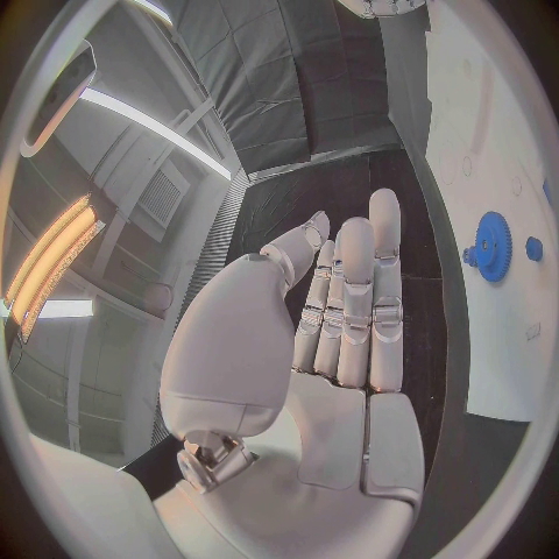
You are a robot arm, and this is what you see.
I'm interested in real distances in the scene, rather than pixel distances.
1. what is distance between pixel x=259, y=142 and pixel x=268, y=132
Straight-line distance, pixel x=259, y=142 to pixel x=268, y=132: 10.2cm.
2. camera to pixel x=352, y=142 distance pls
The distance from the camera to pixel x=352, y=142 comes out to 103.0cm.
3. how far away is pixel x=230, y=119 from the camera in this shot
In camera coordinates, pixel x=230, y=119 has a depth of 94.8cm.
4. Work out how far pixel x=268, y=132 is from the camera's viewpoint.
The camera is separated from pixel x=268, y=132 by 99.3cm.
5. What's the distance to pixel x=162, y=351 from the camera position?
The depth of pixel x=162, y=351 is 120.5cm.
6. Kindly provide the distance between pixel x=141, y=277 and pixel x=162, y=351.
The real-world distance between pixel x=141, y=277 and pixel x=162, y=351 is approximately 59.0cm.
